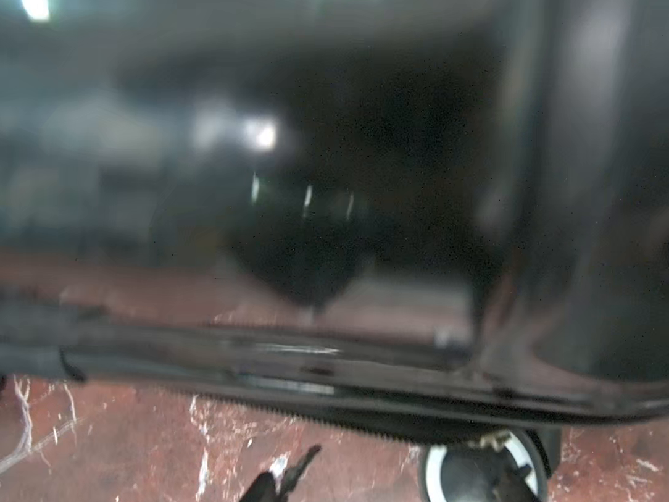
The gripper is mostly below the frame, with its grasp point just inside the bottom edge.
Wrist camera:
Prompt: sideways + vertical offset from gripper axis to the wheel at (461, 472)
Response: right: 0.040 m and down: 0.104 m

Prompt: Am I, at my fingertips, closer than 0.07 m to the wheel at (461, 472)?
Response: no

